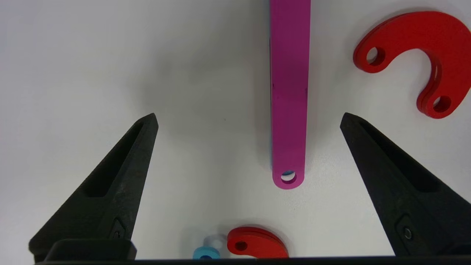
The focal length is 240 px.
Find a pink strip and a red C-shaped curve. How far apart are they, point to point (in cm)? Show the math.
Pink strip: pixel (290, 11), depth ≈ 11.7 cm
Red C-shaped curve: pixel (431, 31), depth ≈ 12.3 cm
Gap across the image ≈ 7.5 cm
Depth gap = 12.3 - 11.7 = 0.6 cm
Total distance = √(gap across the image² + depth gap²) = √(7.5² + 0.6²) = 7.5 cm
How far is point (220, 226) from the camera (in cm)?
17.4
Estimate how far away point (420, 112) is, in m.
0.145
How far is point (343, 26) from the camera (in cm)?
13.0
